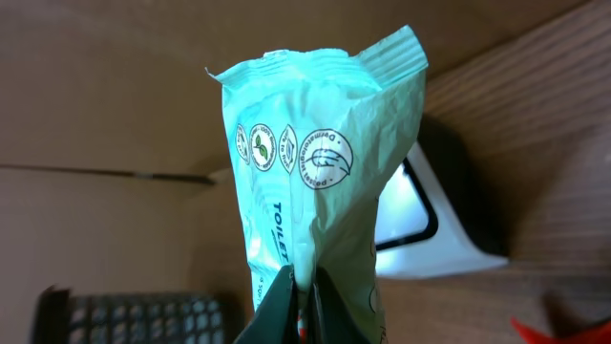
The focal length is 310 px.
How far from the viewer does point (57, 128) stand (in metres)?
0.368

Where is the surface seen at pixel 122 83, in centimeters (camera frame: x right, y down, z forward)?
(-16.0, -7.7, 27.3)

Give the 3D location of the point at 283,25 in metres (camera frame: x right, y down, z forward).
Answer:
(-0.013, -0.098, 0.208)

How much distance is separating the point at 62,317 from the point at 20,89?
288 mm

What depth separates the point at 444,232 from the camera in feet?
0.590

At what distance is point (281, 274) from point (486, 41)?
236mm

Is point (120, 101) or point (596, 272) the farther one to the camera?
point (120, 101)

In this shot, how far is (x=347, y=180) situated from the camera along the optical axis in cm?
8.6

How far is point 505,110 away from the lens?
21.8 cm

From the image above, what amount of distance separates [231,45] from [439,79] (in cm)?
17.3

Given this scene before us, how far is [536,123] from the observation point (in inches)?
7.95

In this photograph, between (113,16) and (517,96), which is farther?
(517,96)

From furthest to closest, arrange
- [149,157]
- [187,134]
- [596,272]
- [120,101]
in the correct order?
[149,157], [187,134], [120,101], [596,272]

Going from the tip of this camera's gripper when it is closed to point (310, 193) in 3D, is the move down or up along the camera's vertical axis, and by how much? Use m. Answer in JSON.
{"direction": "up", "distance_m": 0.029}

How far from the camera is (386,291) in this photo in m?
0.294

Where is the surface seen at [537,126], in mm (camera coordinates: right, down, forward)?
(154, -29, 201)

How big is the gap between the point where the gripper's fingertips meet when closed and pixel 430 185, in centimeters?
11.9

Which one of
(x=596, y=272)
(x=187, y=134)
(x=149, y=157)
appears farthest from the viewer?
(x=149, y=157)

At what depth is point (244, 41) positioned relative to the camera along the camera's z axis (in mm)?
224

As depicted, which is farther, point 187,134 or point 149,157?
point 149,157

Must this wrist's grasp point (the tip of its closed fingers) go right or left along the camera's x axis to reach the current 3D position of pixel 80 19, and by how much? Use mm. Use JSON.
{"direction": "left", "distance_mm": 139}

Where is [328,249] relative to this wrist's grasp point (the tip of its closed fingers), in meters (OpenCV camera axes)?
(0.008, -0.012, -0.004)

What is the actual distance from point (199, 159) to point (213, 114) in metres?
0.214

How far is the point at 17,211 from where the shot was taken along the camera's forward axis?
1.909 ft

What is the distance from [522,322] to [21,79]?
1.384 feet

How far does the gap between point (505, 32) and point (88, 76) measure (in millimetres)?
326

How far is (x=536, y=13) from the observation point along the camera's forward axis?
19.6cm
